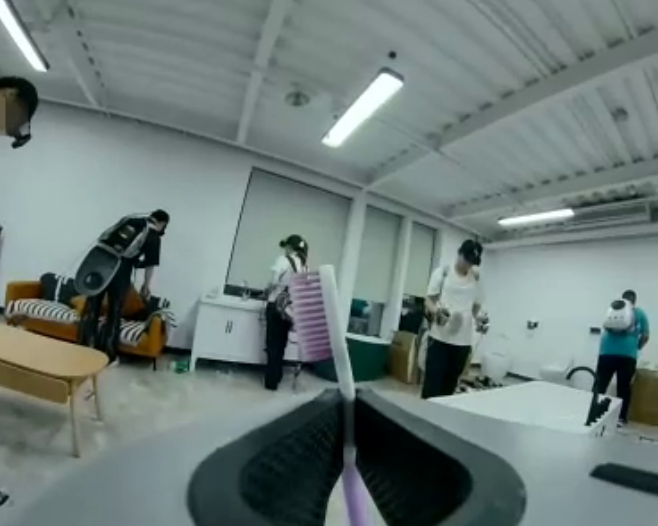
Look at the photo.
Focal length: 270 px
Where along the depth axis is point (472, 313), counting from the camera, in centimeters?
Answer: About 199.3 centimeters
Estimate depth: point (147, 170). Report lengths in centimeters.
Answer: About 283.4 centimeters
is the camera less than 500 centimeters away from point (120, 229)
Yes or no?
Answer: Yes
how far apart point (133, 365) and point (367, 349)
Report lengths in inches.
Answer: About 102.7 inches
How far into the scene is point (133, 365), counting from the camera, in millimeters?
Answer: About 2182 millimeters
